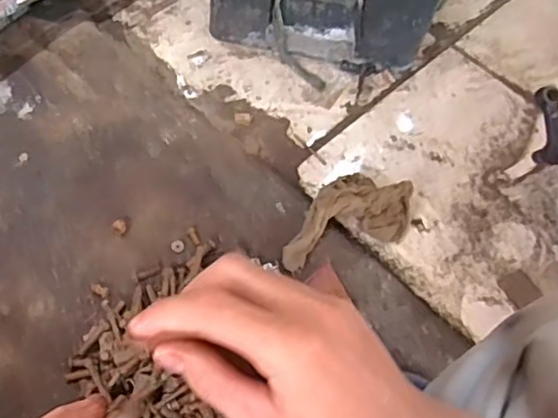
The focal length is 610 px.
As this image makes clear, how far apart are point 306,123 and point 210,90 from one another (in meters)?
0.175

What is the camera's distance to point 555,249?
0.949 meters

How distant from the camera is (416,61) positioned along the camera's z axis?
110.2cm

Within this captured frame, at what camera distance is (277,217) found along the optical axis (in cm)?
90.5

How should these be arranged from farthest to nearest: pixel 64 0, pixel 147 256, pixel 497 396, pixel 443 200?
pixel 64 0 → pixel 443 200 → pixel 147 256 → pixel 497 396

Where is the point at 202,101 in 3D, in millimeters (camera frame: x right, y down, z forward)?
(-136, -183, 1024)

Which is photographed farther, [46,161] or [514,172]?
[514,172]

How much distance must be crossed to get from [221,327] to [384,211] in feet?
2.258

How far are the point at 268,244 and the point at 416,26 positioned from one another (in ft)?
1.363

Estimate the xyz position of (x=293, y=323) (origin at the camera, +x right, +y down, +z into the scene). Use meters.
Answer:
(0.004, 0.048, 0.253)

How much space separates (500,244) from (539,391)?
1.970ft

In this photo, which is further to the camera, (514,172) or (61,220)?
(514,172)

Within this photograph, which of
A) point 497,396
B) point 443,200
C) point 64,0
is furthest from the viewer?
point 64,0

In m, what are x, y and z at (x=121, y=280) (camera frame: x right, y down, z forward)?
(-0.228, 0.103, 0.840)

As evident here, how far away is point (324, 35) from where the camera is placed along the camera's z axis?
3.507 feet

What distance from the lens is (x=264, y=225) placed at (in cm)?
90.1

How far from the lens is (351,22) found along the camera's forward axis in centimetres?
102.0

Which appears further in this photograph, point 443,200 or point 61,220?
point 443,200

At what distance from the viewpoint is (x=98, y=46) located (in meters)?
1.025

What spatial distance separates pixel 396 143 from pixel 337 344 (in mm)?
789

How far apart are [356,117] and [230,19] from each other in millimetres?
272

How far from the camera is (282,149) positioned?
995 mm

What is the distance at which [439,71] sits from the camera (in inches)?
43.16
